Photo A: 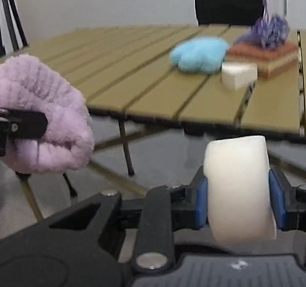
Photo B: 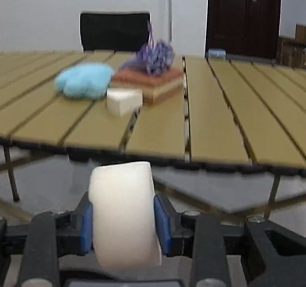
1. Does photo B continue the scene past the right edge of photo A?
Yes.
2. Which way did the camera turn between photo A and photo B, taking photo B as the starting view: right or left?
Left.
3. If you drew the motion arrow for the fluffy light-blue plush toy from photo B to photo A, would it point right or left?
Right.
